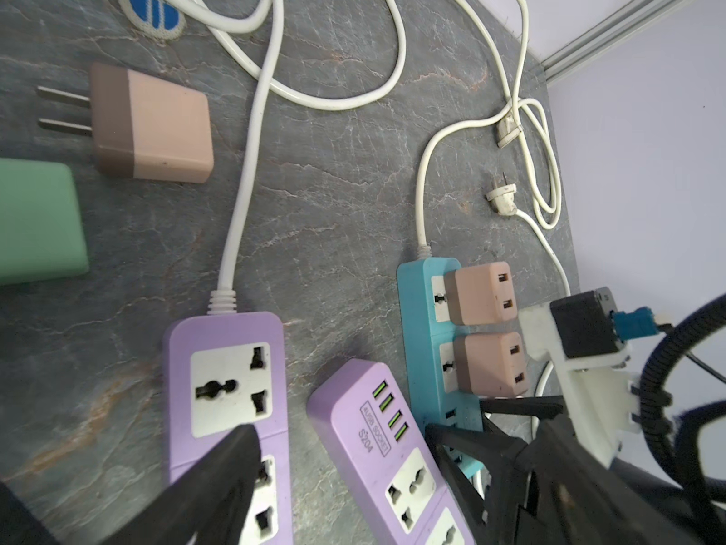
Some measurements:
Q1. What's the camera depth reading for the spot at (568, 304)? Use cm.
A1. Approximately 15.7 cm.

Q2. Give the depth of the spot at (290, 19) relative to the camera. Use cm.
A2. Approximately 23.2 cm.

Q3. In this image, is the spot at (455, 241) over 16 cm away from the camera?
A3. Yep.

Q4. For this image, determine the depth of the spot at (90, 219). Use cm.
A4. Approximately 15.4 cm.

